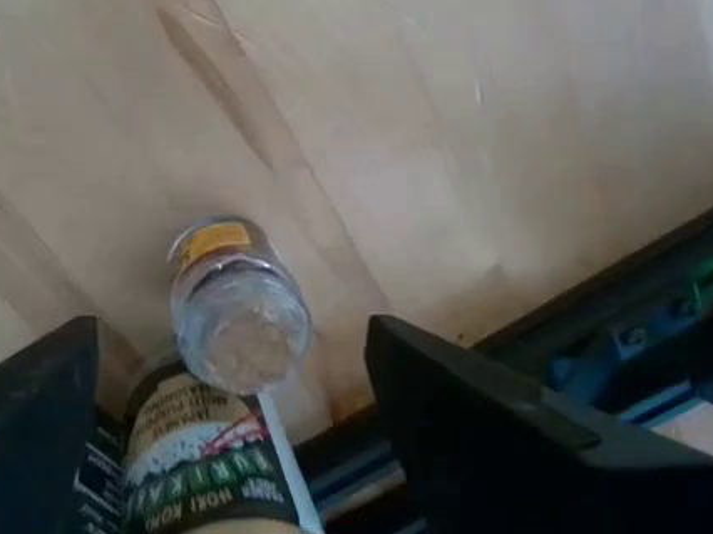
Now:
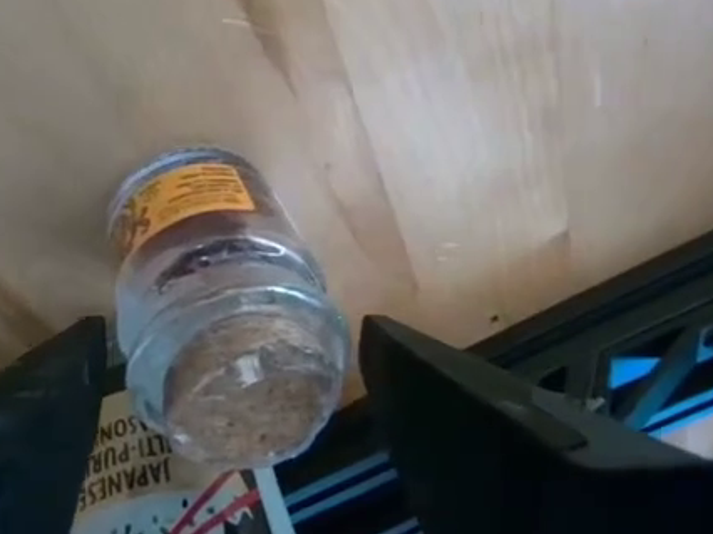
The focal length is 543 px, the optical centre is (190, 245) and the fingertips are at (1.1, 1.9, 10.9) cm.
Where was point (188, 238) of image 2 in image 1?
[210, 262]
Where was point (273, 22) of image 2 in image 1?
[251, 128]
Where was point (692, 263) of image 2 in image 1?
[600, 282]
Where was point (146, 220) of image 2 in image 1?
[187, 255]
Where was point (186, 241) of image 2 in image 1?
[209, 264]
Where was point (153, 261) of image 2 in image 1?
[190, 278]
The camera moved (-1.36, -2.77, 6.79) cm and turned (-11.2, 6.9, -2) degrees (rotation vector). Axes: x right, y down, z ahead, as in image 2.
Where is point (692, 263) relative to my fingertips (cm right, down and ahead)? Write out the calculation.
In image 1: (600, 282)
Lens distortion: small
Without the rotation = (600, 282) rotated by (11.2, -6.9, 2) degrees = (507, 189)
Shift in x = 507 − 692 = -185 px
Pixels from centre = 507 − 190 = 317 px
Depth = (focal length × move right − pixels from centre × move ahead) ÷ shift = (543 × (-1.36) − 317 × 6.79) ÷ (-185) = (-738.48 − 2152.43) ÷ (-185) = -2890.91 ÷ (-185) = 15.6 cm
Right of the camera ≈ 14.6 cm
Down from the camera ≈ 0.5 cm
Offset = (right, down, depth) − fingertips = (14.6, 0.5, 15.6) − (1.1, 1.9, 10.9) = (13.5, -1.4, 4.7) cm
Between the fingers? no
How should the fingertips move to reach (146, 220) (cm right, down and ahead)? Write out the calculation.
In image 1: (187, 255)
Lens distortion: small
Without the rotation = (187, 255) rotated by (11.2, -6.9, 2) degrees = (122, 146)
Shift in y = 146 − 220 = -74 px
Pixels from centre = 146 − 245 = -99 px
Depth = (focal length × move down − pixels from centre × move ahead) ÷ shift = (543 × (-2.77) − (-99) × 6.79) ÷ (-74) = (-1504.11 − (-672.21)) ÷ (-74) = -831.9 ÷ (-74) = 11.2 cm
Right of the camera = (x − centre x) × depth ÷ focal length = (146 − 190) × 11.2 ÷ 543 = -0.9 cm
Down from the camera = (y − centre y) × depth ÷ focal length = (220 − 245) × 11.2 ÷ 543 = -0.5 cm
Offset = (right, down, depth) − fingertips = (-0.9, -0.5, 11.2) − (1.1, 1.9, 10.9) = (-2.0, -2.4, 0.3) cm
Between the fingers? no
